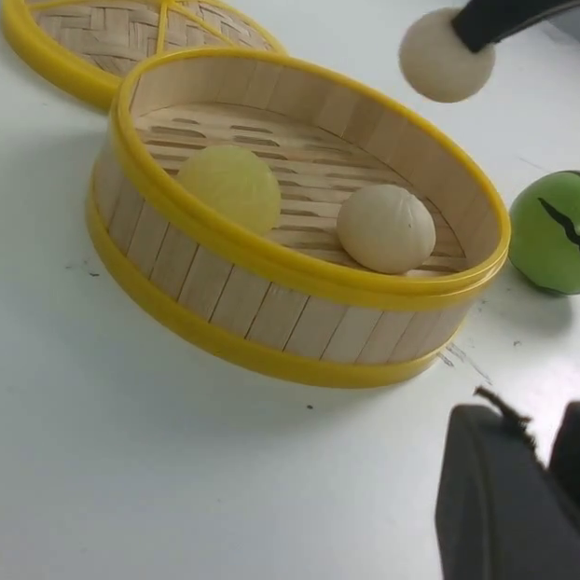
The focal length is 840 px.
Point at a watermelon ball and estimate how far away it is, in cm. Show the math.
Location: (573, 217)
Opposite edges: (572, 294), (575, 171)
Size in the image = √((575 - 572)² + (294 - 171)²) = 123 px
Real size ≈ 7.4 cm
Distance from the camera = focal length · real size / size in the image = 840 · 7.4 / 123 = 50.5 cm
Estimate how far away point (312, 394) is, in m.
0.40
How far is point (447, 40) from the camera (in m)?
0.47
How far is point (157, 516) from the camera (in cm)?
31.5
